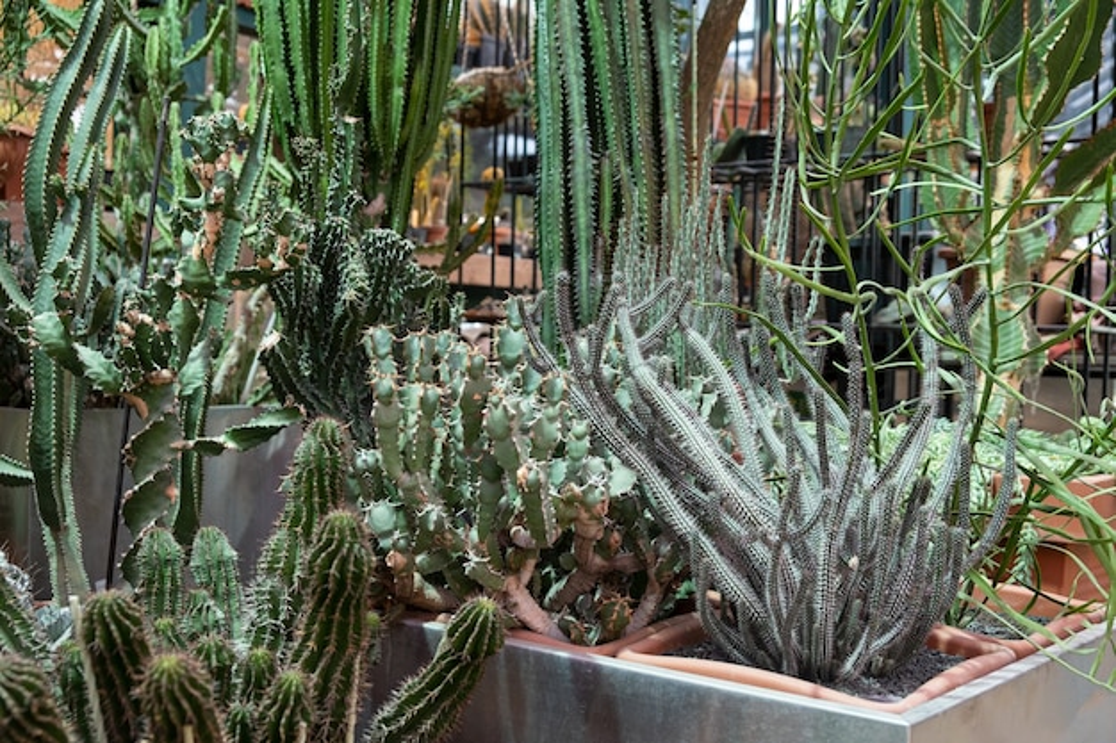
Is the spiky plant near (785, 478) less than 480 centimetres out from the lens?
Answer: Yes
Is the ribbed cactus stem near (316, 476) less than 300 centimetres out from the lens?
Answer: Yes
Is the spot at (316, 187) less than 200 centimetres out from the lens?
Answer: No
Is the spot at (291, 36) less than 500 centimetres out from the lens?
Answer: Yes
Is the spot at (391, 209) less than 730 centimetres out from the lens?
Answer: Yes
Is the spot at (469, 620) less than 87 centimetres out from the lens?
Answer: No
